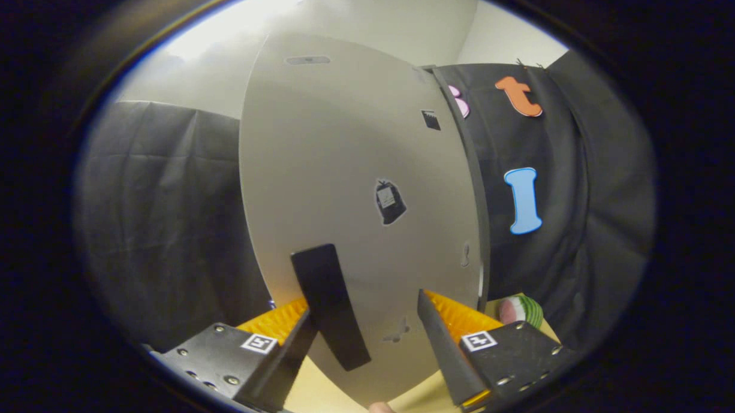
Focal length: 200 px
> Checking: how far is the spot at (511, 159) from my camera right now?
A: 1.956 m
B: 1.328 m
C: 0.612 m
D: 0.901 m
C
> Checking: how far is the spot at (491, 295) from my camera right now?
A: 1.122 m
B: 0.703 m
B
> Checking: how far is the spot at (222, 214) from my camera right now?
A: 0.670 m
B: 0.368 m
A
> Checking: how far is the spot at (234, 168) from my camera right now?
A: 1.735 m
B: 0.753 m
C: 0.496 m
D: 1.143 m
B
> Checking: how far is the spot at (227, 288) from my camera right now?
A: 0.606 m
B: 1.116 m
A
> Checking: how far is the spot at (541, 193) from my camera right now?
A: 0.563 m
B: 1.220 m
C: 2.646 m
D: 5.736 m
A
